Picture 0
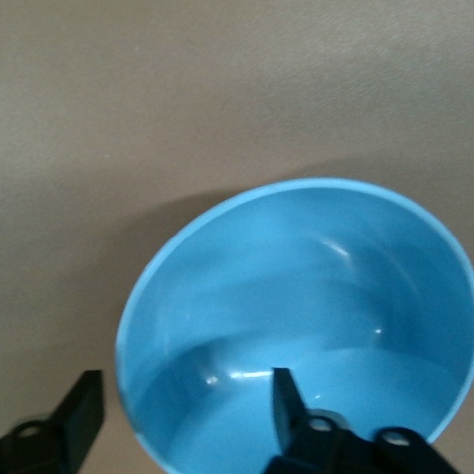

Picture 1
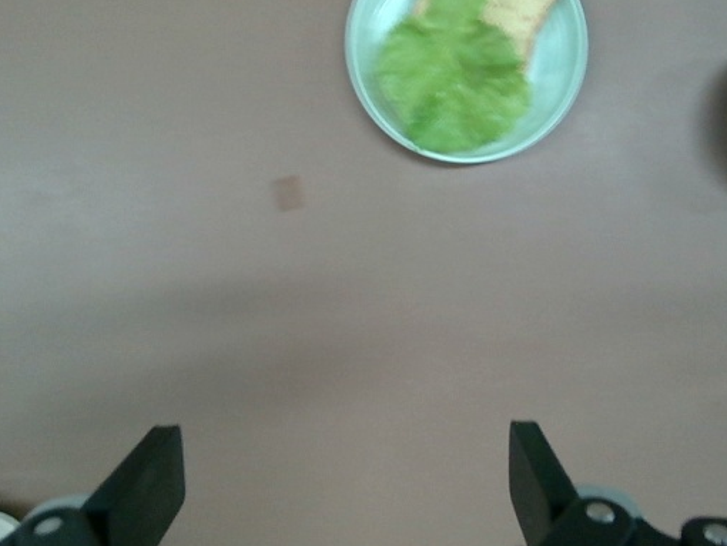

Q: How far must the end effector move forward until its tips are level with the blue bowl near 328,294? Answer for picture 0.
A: Around 0.7 in forward.
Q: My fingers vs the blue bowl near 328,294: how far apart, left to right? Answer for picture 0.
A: Looks like 2.5 in right.
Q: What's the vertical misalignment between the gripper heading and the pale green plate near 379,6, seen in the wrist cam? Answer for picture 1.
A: The pale green plate near 379,6 is 8.8 in up.
